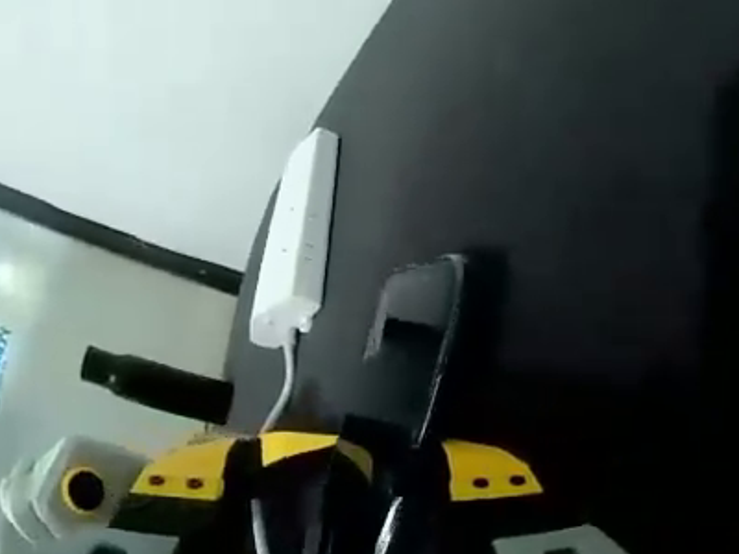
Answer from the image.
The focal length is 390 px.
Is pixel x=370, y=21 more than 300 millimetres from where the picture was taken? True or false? True
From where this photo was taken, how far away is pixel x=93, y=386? 704 millimetres
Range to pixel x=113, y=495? 151 millimetres
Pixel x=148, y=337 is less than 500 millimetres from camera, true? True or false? False
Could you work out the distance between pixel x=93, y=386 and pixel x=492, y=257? 917 millimetres
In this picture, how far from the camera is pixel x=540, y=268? 109 millimetres
